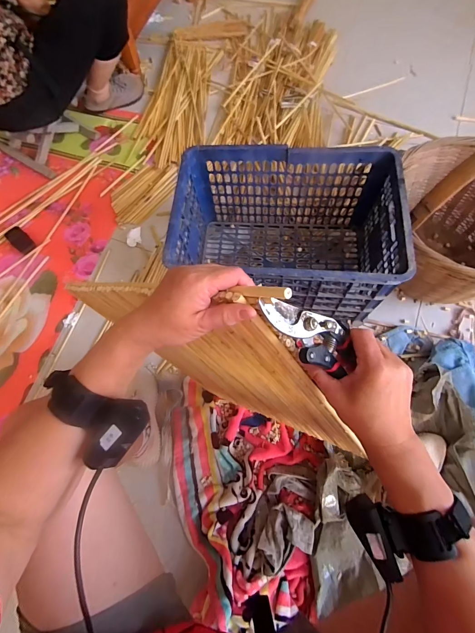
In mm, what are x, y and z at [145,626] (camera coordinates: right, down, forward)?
(-109, 370, 378)

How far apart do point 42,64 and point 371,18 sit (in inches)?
60.84

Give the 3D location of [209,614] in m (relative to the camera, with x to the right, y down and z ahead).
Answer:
(-0.054, 0.573, 0.609)

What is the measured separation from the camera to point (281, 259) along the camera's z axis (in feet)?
3.12

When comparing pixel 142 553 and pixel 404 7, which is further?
pixel 404 7

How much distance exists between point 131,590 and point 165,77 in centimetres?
157.5

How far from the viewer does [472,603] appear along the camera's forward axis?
0.25 meters

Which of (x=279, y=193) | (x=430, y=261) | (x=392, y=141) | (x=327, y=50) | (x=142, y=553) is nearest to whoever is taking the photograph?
(x=142, y=553)

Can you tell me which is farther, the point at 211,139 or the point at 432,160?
the point at 211,139

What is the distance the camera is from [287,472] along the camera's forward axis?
0.75 metres

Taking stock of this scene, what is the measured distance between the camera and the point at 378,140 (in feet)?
3.76

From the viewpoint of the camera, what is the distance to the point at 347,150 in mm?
730

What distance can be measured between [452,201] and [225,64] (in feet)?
3.44

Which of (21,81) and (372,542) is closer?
(372,542)

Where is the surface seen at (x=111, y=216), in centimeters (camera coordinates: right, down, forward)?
(-41.5, -33.1, 104.6)

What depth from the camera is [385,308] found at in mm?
921

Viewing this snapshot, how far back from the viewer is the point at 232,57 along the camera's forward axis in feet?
4.39

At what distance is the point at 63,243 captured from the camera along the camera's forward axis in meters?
1.01

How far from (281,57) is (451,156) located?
2.787 feet

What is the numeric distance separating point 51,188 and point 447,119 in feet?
4.88

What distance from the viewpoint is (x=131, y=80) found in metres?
1.20

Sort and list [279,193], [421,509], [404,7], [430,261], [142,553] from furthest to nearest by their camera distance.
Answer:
[404,7] > [279,193] > [430,261] > [142,553] > [421,509]

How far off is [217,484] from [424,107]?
1.53 meters
